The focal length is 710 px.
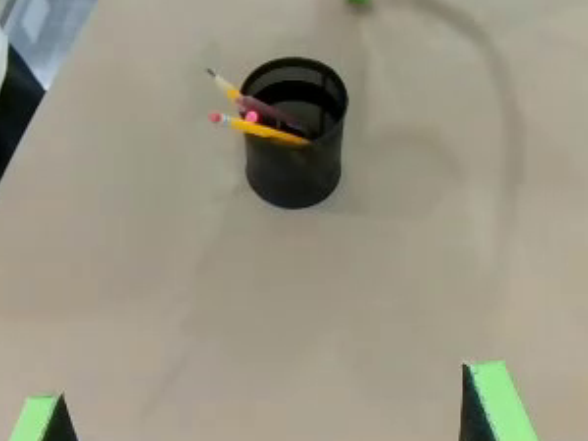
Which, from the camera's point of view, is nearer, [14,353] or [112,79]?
[14,353]

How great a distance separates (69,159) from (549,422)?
0.466 metres

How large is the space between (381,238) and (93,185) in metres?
0.253

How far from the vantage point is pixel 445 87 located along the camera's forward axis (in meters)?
0.656

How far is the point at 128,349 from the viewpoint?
542 millimetres

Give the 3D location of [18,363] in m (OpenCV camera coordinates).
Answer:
(-0.220, 0.116, 0.535)

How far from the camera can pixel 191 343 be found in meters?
0.545

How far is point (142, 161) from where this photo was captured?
61.8 cm

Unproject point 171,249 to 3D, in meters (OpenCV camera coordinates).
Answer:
(-0.101, 0.025, 0.581)

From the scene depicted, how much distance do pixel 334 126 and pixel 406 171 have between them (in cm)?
12.0

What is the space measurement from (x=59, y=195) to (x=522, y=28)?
1.586 ft

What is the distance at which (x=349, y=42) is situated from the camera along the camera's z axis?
2.227 feet

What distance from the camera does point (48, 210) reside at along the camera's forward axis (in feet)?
1.958

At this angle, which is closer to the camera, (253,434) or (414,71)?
(253,434)

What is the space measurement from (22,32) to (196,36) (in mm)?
1244

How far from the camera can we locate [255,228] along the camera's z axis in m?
0.590

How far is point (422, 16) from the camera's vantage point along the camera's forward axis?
69.5 centimetres

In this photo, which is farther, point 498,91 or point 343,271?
point 498,91

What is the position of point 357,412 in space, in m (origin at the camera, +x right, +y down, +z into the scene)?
(0.049, 0.144, 0.521)

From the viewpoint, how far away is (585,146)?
627mm

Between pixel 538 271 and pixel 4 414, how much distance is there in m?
0.448

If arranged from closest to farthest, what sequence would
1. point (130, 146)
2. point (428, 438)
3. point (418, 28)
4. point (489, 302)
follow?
point (428, 438)
point (489, 302)
point (130, 146)
point (418, 28)

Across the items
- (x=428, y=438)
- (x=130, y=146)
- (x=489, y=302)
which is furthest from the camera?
(x=130, y=146)
